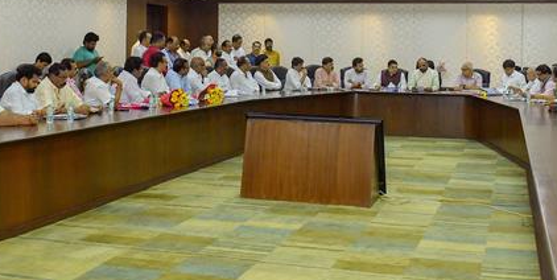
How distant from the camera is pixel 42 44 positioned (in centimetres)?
1287

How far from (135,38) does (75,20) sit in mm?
2131

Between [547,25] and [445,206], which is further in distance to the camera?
[547,25]

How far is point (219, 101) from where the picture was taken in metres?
8.89

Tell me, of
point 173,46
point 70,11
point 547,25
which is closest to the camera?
point 173,46

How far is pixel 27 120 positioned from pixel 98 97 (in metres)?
2.23

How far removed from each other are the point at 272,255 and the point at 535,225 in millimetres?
1741

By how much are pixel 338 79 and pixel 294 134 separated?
704cm

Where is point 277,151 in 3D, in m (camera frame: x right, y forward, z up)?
(0.00, 6.71, -0.10)

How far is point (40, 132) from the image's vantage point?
546 centimetres

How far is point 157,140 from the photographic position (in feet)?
23.6

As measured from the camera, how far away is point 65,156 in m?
5.71

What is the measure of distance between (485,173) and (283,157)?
279 cm

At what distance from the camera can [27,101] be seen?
7.18m

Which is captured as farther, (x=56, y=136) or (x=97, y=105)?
(x=97, y=105)

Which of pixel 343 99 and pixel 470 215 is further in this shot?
pixel 343 99

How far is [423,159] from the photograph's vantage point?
31.1 ft

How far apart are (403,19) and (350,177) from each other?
11.5m

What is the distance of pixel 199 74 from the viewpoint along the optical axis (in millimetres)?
10589

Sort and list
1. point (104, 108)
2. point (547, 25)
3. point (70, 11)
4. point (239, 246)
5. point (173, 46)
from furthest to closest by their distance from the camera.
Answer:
1. point (547, 25)
2. point (70, 11)
3. point (173, 46)
4. point (104, 108)
5. point (239, 246)

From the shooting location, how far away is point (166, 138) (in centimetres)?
739

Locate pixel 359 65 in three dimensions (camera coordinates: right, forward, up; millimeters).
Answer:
(1415, 13178, 1299)

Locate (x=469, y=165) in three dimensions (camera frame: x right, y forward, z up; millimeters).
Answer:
(2253, 8963, -303)
